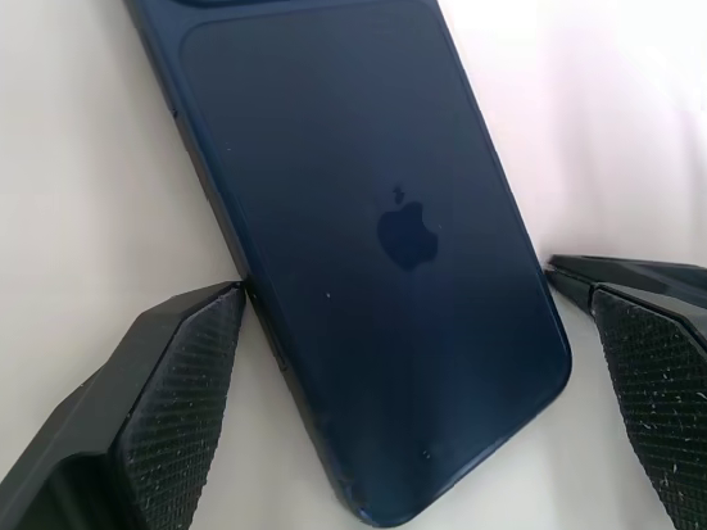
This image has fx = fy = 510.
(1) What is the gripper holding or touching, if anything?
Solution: Its fingertips are at the two long sides of a dark blue phone and appear to be touching it.
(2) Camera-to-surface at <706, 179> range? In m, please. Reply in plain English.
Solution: Depth: 0.22 m.
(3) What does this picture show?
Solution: A dark blue phone with an Apple logo on its back lies at an angle on a white surface between two black gripper fingers.
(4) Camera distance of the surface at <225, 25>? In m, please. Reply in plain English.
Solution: The surface at <225, 25> sits about 0.10 m away.
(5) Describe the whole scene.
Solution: A dark blue phone lies face down on a plain white surface, with its top end cut off by the edge of the photo. Two black gripper fingers with textured pads reach in from the lower left and the right, one on each side of the phone.
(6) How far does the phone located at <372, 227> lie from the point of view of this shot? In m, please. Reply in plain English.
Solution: Looks like 0.11 m.
